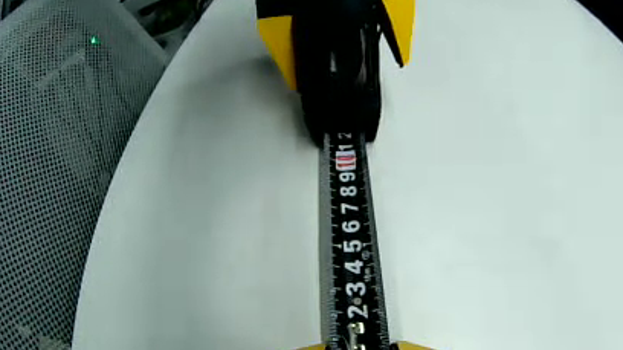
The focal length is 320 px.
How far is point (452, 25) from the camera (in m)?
0.28
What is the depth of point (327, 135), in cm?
18.4
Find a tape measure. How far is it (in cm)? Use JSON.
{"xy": [359, 343], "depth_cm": 11.2}
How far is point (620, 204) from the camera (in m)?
0.16
